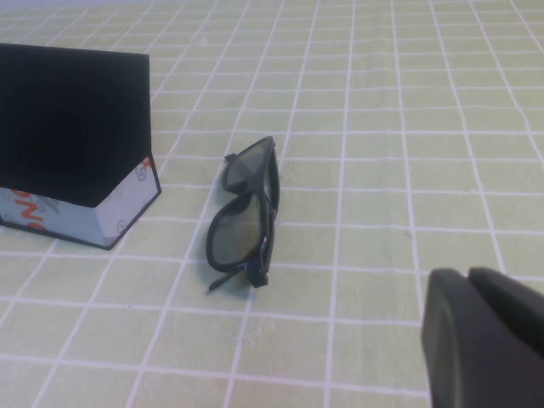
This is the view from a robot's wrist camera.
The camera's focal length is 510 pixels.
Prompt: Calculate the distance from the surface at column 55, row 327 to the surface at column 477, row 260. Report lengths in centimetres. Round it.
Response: 26

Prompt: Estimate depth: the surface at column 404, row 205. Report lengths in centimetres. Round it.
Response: 37

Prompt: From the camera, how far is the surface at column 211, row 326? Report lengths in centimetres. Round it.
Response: 30

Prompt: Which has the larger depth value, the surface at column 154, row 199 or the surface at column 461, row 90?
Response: surface at column 461, row 90

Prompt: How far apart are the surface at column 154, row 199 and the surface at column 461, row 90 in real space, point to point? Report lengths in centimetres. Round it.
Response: 30

